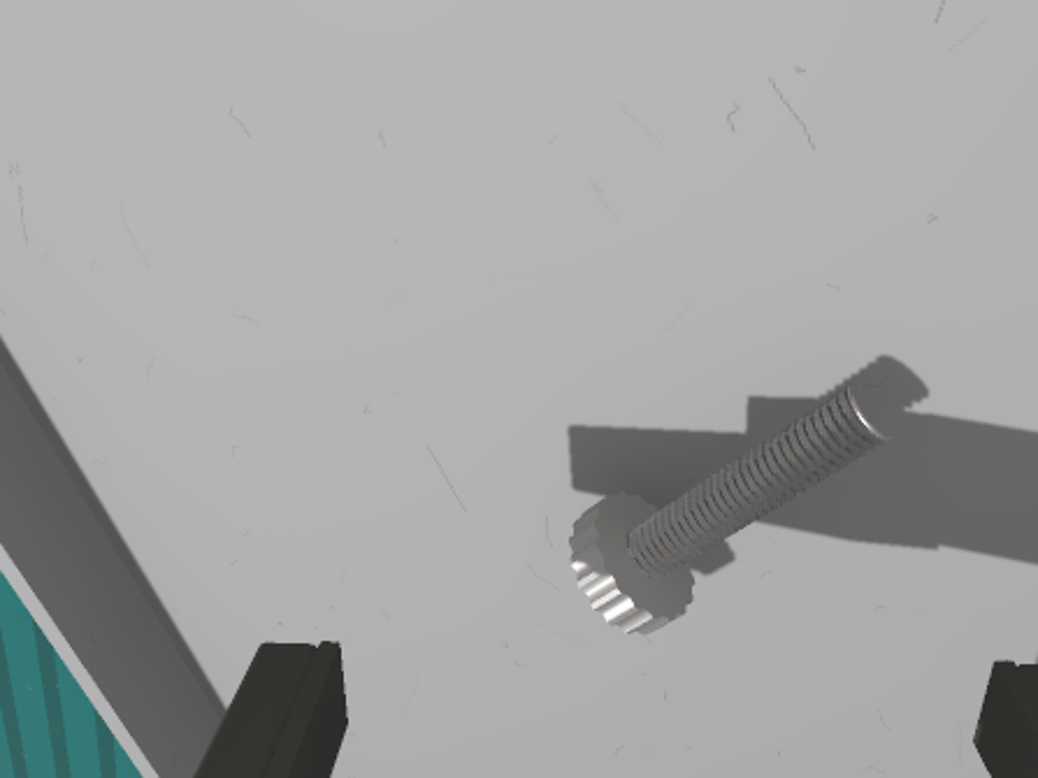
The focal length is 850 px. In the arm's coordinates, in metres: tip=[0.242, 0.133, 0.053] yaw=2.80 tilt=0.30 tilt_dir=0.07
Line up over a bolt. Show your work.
Bolt: pixel (711, 512)
Going straight down, the gripper lands at: (703, 532)
Offset right in the picture ≈ 0.000 m
Offset up in the picture ≈ 0.005 m
Picture right, in the arm's axes = (cos(yaw), sin(yaw)) = (cos(2.80), sin(2.80)) = (-0.942, 0.335)
Picture up, in the arm's axes = (-sin(yaw), cos(yaw)) = (-0.335, -0.942)
Move = offset right × picture right + offset up × picture up = 0.000 × (-0.942, 0.335) + 0.005 × (-0.335, -0.942) = (-0.002, -0.005) m
New position = tip + move = (0.242, 0.133) + (-0.002, -0.005) = (0.240, 0.128) m
Length of the move = √((-0.002)² + (-0.005)²) = 0.005 m
Lined up already (within 0.02 m)? 0.005 < 0.02, so yes
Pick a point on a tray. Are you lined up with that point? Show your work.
Tray: pixel (616, 235)
Going straight down, the gripper lands at: (703, 532)
Offset right in the picture ≈ -0.017 m
Offset up in the picture ≈ 0.035 m
Picture right, in the arm's axes = (cos(yaw), sin(yaw)) = (cos(2.80), sin(2.80)) = (-0.942, 0.335)
Picture up, in the arm's axes = (-sin(yaw), cos(yaw)) = (-0.335, -0.942)
Move = offset right × picture right + offset up × picture up = -0.017 × (-0.942, 0.335) + 0.035 × (-0.335, -0.942) = (0.004, -0.039) m
New position = tip + move = (0.242, 0.133) + (0.004, -0.039) = (0.246, 0.094) m
Length of the move = √(0.004² + (-0.039)²) = 0.039 m
Lined up (within 0.02 m)? 0.039 ≥ 0.02, so no
